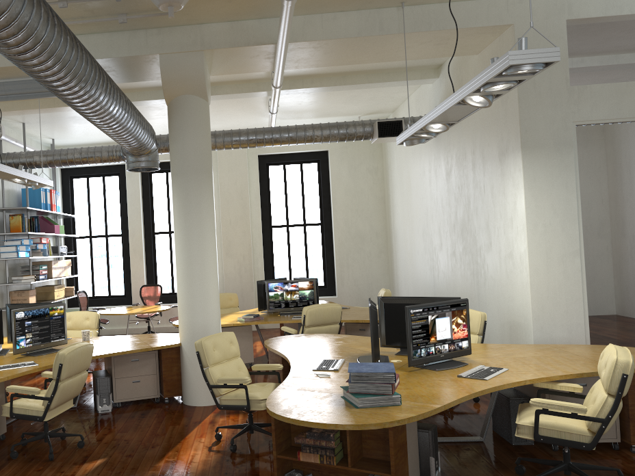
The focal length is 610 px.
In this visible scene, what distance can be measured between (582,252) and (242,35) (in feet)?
14.5

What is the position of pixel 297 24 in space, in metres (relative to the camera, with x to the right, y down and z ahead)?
(-0.23, -2.41, 6.95)

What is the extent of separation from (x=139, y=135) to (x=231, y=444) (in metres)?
4.27

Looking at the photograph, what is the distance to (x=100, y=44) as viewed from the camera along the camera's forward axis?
6.72m

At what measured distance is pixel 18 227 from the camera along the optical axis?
1013cm

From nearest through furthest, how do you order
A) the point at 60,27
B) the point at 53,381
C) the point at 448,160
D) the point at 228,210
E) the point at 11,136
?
the point at 60,27, the point at 53,381, the point at 448,160, the point at 11,136, the point at 228,210

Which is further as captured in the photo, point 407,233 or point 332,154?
point 332,154

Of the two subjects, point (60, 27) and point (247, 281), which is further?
point (247, 281)

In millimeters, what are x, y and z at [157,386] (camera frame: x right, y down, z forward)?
(-1935, 1827, 7200)

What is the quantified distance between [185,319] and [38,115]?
560 cm

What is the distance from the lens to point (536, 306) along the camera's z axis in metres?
7.17

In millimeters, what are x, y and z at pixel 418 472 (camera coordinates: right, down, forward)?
(733, 1757, 4762)

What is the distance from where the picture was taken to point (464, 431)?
6.14 m

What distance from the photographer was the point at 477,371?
527 cm

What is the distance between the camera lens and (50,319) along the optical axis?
6762 millimetres

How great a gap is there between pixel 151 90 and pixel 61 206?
5.43 m

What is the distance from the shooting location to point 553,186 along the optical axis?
721 centimetres

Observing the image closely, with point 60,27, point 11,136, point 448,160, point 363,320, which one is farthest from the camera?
point 11,136

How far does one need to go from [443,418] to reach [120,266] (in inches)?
585

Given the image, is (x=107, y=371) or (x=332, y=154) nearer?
(x=107, y=371)

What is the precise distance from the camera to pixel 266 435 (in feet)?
19.5

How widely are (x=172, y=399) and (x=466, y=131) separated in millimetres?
5313

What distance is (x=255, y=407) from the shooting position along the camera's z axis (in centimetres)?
540
